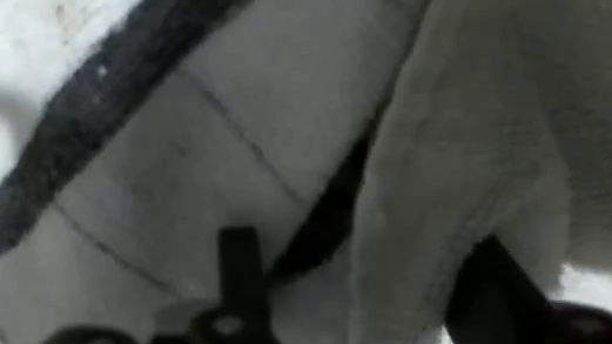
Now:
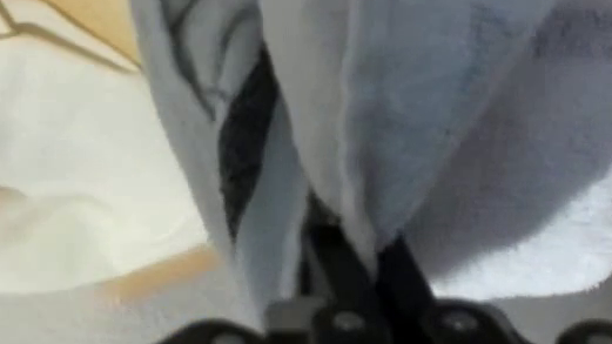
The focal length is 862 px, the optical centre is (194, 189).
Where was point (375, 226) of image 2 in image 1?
moved
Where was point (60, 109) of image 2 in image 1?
out of view
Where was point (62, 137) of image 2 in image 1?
out of view
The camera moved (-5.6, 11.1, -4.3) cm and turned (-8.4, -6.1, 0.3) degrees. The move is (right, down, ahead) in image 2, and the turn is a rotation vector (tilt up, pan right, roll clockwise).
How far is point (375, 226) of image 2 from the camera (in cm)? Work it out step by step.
In image 1: it moved, so can't triangulate
Depth by eye ≈ 14.9 cm
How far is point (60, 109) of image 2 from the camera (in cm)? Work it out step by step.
In image 1: out of view, so can't triangulate
Depth by eye ≈ 45.8 cm
